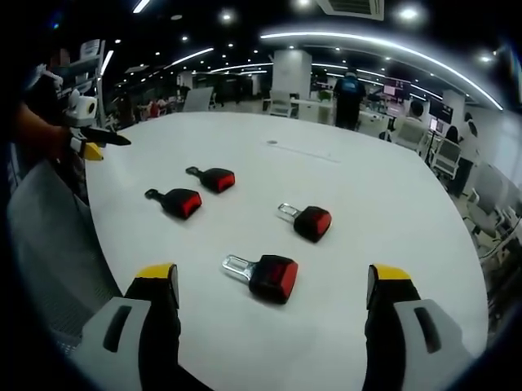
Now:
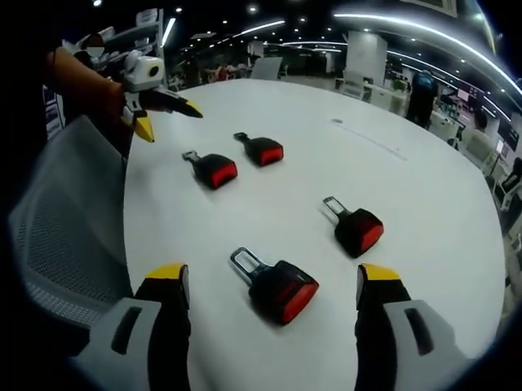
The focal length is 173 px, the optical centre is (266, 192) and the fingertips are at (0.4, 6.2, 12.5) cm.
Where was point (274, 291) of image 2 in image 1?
[267, 277]
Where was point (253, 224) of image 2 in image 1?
[229, 237]
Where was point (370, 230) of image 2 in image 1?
[321, 219]
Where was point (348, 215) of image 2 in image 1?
[300, 213]
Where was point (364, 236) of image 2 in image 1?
[317, 224]
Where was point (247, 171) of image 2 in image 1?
[208, 198]
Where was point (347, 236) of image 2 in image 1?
[304, 228]
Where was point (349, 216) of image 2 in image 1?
[301, 214]
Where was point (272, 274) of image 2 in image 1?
[261, 266]
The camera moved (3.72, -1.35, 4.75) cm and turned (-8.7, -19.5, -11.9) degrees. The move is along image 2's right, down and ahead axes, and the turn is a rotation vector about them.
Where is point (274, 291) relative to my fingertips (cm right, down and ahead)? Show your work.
In image 1: (267, 277)
Lens distortion: too large to triangulate
Depth by eye ≈ 12.1 cm
Right of the camera ≈ 0.6 cm
Down from the camera ≈ 7.9 cm
From the fingertips = (right, down, depth) − fingertips = (0.6, 7.9, 12.1) − (0.4, 6.2, 12.5) = (0.2, 1.7, -0.4) cm
Between the fingers? maybe
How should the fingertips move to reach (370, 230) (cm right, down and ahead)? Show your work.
In image 1: (321, 219)
Lens distortion: too large to triangulate
Depth by eye ≈ 15.6 cm
Right of the camera ≈ 11.0 cm
Down from the camera ≈ 4.1 cm
From the fingertips = (right, down, depth) − fingertips = (11.0, 4.1, 15.6) − (0.4, 6.2, 12.5) = (10.6, -2.1, 3.1) cm
Between the fingers? no
